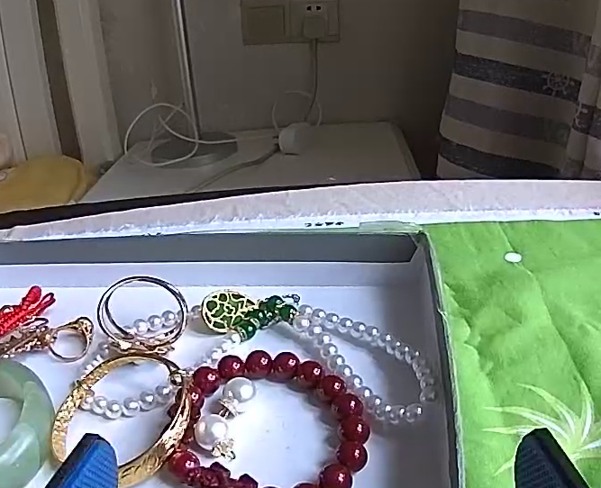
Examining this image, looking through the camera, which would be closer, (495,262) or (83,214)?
(495,262)

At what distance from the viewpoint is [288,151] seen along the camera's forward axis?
880 mm

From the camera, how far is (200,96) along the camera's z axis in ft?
3.291

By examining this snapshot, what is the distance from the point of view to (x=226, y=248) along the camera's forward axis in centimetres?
28.8

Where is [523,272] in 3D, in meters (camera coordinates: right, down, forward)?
(0.123, 0.014, 0.288)

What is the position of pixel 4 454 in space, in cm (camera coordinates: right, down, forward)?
(-11.1, 7.5, 17.3)

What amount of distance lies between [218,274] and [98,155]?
0.824 meters

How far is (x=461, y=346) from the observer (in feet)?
0.786

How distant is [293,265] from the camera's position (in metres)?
0.285

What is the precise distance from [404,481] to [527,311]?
0.122 meters

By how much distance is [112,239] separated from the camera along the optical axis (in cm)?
29.5

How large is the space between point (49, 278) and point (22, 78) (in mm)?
836

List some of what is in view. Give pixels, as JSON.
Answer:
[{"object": "box", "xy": [441, 420]}, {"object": "red bead bracelet", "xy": [282, 434]}]

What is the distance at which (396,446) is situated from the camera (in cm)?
19.0

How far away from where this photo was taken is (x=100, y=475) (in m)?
0.097

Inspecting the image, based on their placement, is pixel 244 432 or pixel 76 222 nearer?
pixel 244 432

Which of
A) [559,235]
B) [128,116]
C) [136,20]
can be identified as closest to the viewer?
[559,235]

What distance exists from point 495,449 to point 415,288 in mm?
96
